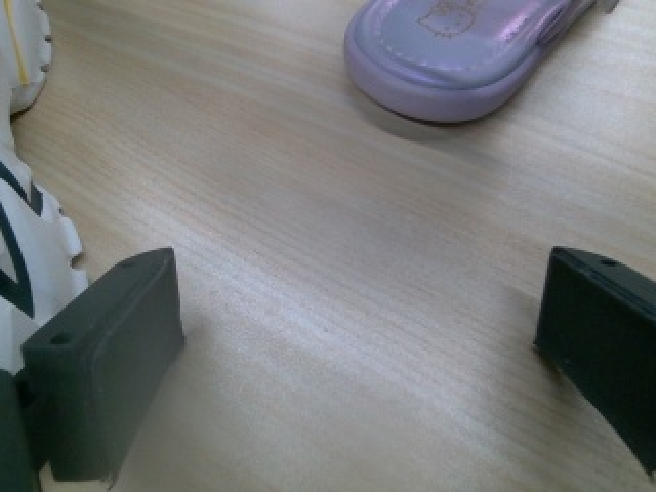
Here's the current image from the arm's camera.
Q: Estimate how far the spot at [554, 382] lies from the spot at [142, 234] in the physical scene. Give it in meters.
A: About 0.106 m.
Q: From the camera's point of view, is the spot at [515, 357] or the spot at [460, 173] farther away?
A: The spot at [460, 173].
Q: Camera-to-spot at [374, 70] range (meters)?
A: About 0.125 m.
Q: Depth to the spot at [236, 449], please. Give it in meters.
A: About 0.093 m.
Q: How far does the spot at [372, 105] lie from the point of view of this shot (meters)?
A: About 0.137 m.
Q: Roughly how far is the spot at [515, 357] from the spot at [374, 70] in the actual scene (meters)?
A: About 0.084 m.
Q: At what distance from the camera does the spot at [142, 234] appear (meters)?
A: About 0.116 m.
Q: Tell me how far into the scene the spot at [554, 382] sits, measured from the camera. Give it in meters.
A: About 0.099 m.
